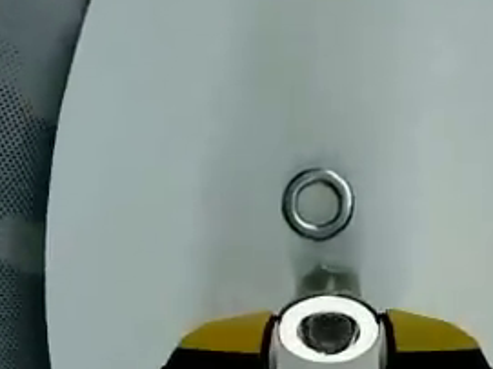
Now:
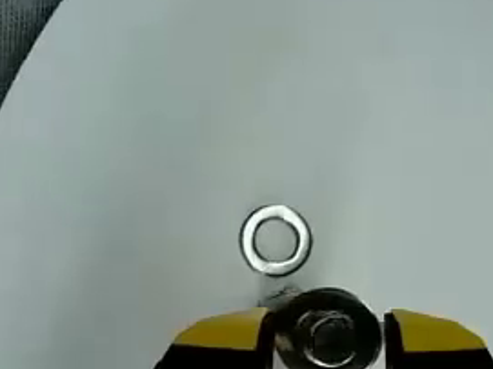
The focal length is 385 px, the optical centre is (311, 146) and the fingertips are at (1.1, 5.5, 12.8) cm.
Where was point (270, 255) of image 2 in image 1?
[314, 218]
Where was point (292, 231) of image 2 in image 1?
[333, 192]
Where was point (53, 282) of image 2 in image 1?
[132, 283]
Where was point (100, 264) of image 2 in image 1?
[166, 258]
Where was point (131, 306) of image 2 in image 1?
[199, 289]
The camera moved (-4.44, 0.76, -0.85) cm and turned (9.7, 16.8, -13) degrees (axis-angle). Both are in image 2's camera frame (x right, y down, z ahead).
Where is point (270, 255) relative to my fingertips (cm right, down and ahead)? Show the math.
Match in image 1: (314, 218)
Lens distortion: small
Without the rotation = (314, 218) rotated by (-9.7, -16.8, 13) degrees = (170, 279)
Parallax in x = 170 − 270 = -100 px
Pixels from centre = 170 − 311 = -141 px
Depth = (focal length × move right − pixels from centre × move ahead) ÷ parallax = (385 × (-4.44) − (-141) × (-0.85)) ÷ (-100) = (-1709.4 − 119.85) ÷ (-100) = -1829.25 ÷ (-100) = 18.3 cm
Right of the camera ≈ -2.0 cm
Down from the camera ≈ 5.4 cm
Offset = (right, down, depth) − fingertips = (-2.0, 5.4, 18.3) − (1.1, 5.5, 12.8) = (-3.1, -0.1, 5.5) cm
Would the fingertips close on that exact spot? no
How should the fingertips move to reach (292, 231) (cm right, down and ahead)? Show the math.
Match in image 1: (333, 192)
Lens distortion: small
Without the rotation = (333, 192) rotated by (-9.7, -16.8, 13) degrees = (198, 253)
Parallax in x = 198 − 292 = -94 px
Pixels from centre = 198 − 311 = -113 px
Depth = (focal length × move right − pixels from centre × move ahead) ÷ parallax = (385 × (-4.44) − (-113) × (-0.85)) ÷ (-94) = (-1709.4 − 96.05) ÷ (-94) = -1805.45 ÷ (-94) = 19.2 cm
Right of the camera = (x − centre x) × depth ÷ focal length = (292 − 311) × 19.2 ÷ 385 = -0.9 cm
Down from the camera = (y − centre y) × depth ÷ focal length = (231 − 146) × 19.2 ÷ 385 = 4.2 cm
Offset = (right, down, depth) − fingertips = (-0.9, 4.2, 19.2) − (1.1, 5.5, 12.8) = (-2.0, -1.3, 6.4) cm
Would the fingertips close on that exact spot? no
